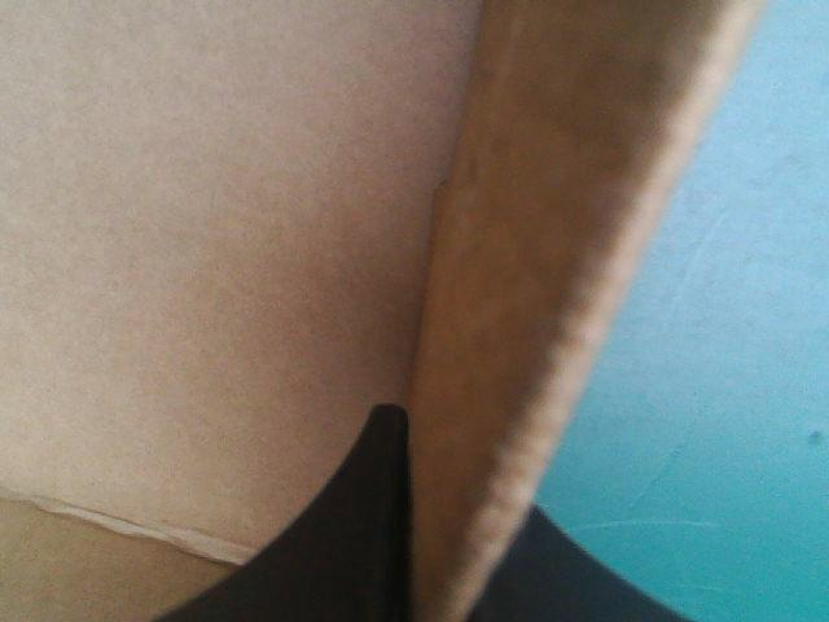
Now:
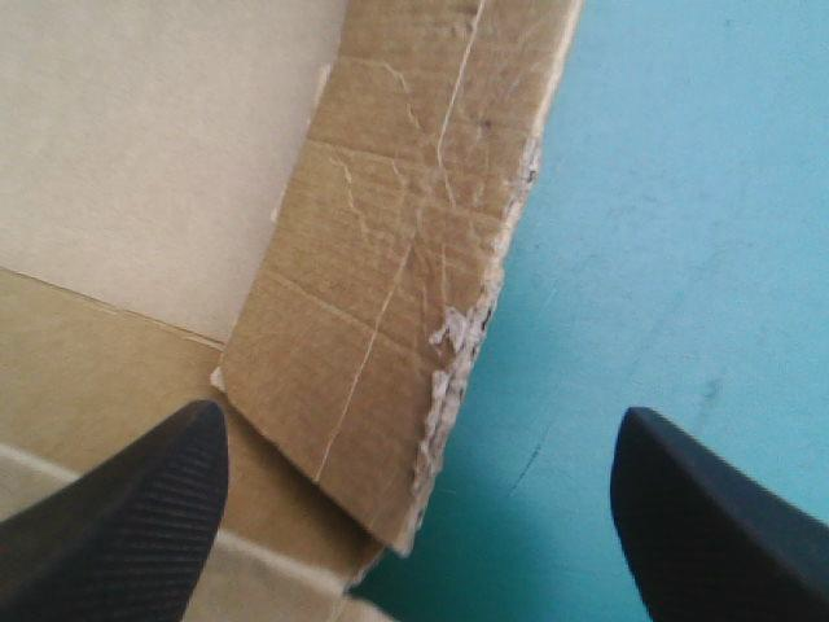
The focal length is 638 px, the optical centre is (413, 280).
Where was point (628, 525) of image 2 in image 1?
on the gripper
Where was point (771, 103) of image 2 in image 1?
out of view
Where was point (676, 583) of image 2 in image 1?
on the gripper
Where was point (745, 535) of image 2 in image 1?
on the gripper
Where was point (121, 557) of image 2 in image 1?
on the gripper
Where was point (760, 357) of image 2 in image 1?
out of view
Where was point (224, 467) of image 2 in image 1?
on the gripper
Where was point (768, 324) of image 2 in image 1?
out of view
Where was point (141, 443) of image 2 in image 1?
on the gripper
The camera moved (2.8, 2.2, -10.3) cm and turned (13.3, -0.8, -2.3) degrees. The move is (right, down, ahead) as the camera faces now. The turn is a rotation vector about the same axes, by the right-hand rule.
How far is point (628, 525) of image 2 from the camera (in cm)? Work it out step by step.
Match in image 1: it moves with the camera, so can't triangulate
Estimated depth ≈ 11.4 cm
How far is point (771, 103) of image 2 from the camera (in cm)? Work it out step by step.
Match in image 1: out of view, so can't triangulate
Estimated depth ≈ 25.1 cm
